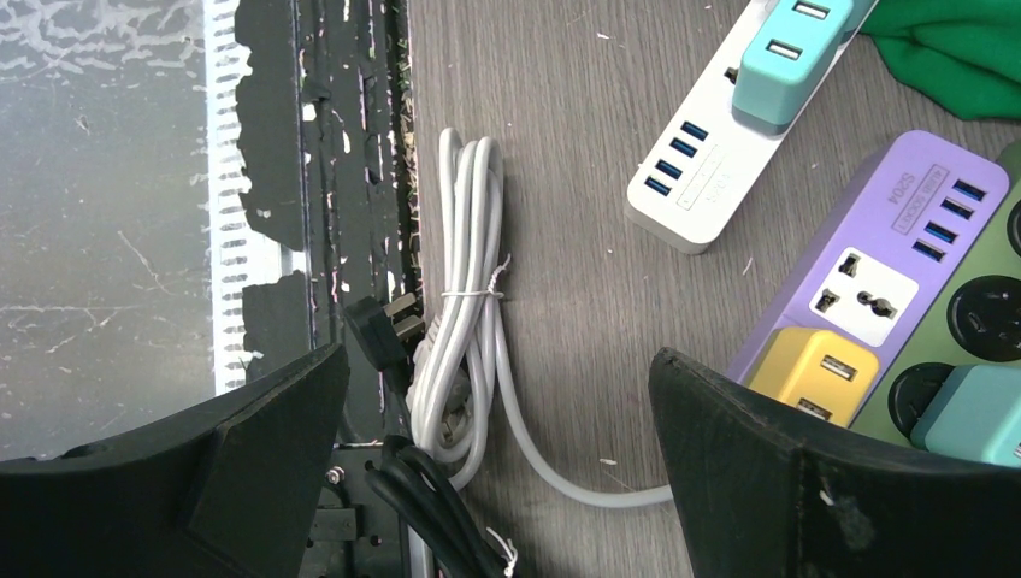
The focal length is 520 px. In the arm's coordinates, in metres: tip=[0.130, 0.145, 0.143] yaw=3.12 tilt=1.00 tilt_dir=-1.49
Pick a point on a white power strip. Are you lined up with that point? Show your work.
White power strip: at (685, 216)
Going straight down, the gripper lands at: (536, 357)
Offset right in the picture ≈ 0.075 m
Offset up in the picture ≈ 0.067 m
Picture right, in the arm's axes = (cos(yaw), sin(yaw)) = (cos(3.12), sin(3.12)) = (-1.000, 0.022)
Picture up, in the arm's axes = (-sin(yaw), cos(yaw)) = (-0.022, -1.000)
Move = offset right · picture right + offset up · picture up = 0.075 · (-1.000, 0.022) + 0.067 · (-0.022, -1.000) = (-0.076, -0.065) m
Target = tip + move = (0.130, 0.145) + (-0.076, -0.065) = (0.054, 0.080) m
Distance to move = √((-0.076)² + (-0.065)²) = 0.100 m
Lined up (within 0.02 m)? 0.100 ≥ 0.02, so no
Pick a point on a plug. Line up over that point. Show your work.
Plug: at (816, 370)
Going straight down, the gripper lands at: (536, 357)
Offset right in the picture ≈ 0.109 m
Offset up in the picture ≈ -0.005 m
Picture right, in the arm's axes = (cos(yaw), sin(yaw)) = (cos(3.12), sin(3.12)) = (-1.000, 0.022)
Picture up, in the arm's axes = (-sin(yaw), cos(yaw)) = (-0.022, -1.000)
Move = offset right · picture right + offset up · picture up = 0.109 · (-1.000, 0.022) + (-0.005) · (-0.022, -1.000) = (-0.109, 0.007) m
Target = tip + move = (0.130, 0.145) + (-0.109, 0.007) = (0.021, 0.152) m
Distance to move = √((-0.109)² + 0.007²) = 0.109 m
Lined up before the move (within 0.02 m)? 0.109 ≥ 0.02, so no
